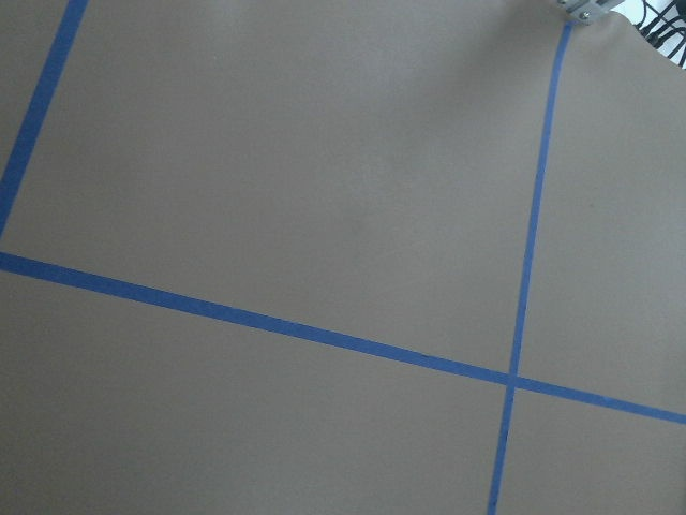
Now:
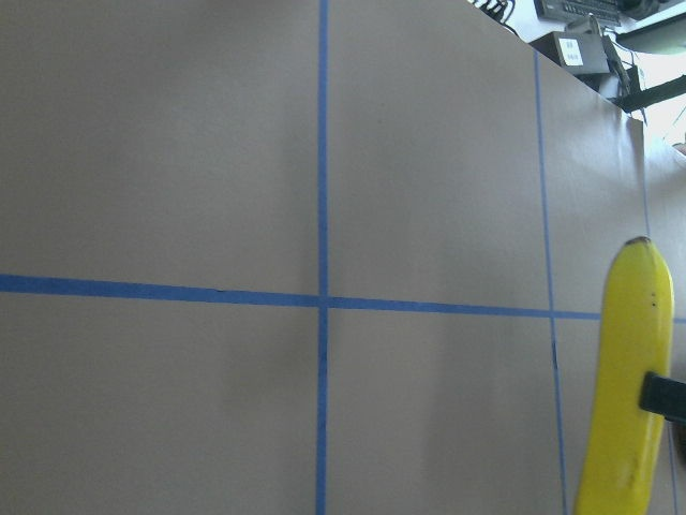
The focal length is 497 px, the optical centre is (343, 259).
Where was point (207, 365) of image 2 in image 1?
[404, 422]
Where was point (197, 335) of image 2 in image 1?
[400, 393]
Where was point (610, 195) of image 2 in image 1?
out of view
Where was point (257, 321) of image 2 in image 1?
[451, 389]
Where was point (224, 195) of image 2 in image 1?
[440, 269]
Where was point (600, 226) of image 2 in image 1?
out of view
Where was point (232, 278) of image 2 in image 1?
[435, 346]
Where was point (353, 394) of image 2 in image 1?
[526, 477]
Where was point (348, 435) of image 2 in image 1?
out of view
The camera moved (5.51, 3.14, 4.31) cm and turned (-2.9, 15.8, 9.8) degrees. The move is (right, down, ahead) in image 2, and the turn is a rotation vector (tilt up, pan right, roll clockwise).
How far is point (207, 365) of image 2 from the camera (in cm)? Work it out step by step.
Same point in image 1: (404, 422)
Lens distortion: small
Without the rotation = (404, 422) rotated by (2.9, -15.8, -9.8) degrees = (291, 393)
Disparity in x = 291 − 207 = 84 px
Pixels from centre = 291 − 343 = -52 px
Depth = (focal length × move right − pixels from centre × move ahead) ÷ disparity = (497 × 5.51 − (-52) × 4.31) ÷ 84 = (2738.47 − (-224.12)) ÷ 84 = 2962.59 ÷ 84 = 35.3 cm
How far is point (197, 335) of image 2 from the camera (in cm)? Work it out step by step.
Same point in image 1: (400, 393)
Lens distortion: small
Without the rotation = (400, 393) rotated by (2.9, -15.8, -9.8) degrees = (283, 367)
Disparity in x = 283 − 197 = 86 px
Pixels from centre = 283 − 343 = -60 px
Depth = (focal length × move right − pixels from centre × move ahead) ÷ disparity = (497 × 5.51 − (-60) × 4.31) ÷ 86 = (2738.47 − (-258.6)) ÷ 86 = 2997.07 ÷ 86 = 34.8 cm
